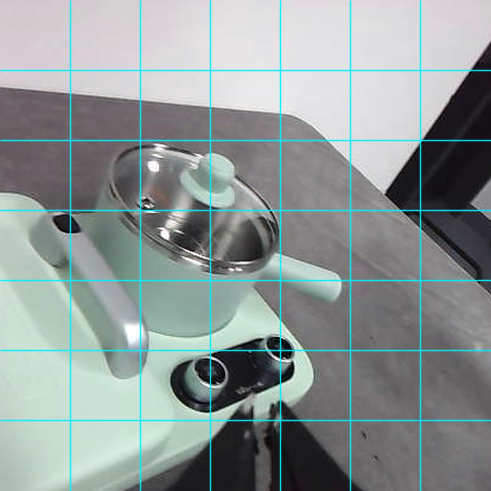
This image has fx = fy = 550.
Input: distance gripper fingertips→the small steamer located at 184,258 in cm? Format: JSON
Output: {"value_cm": 30.0}
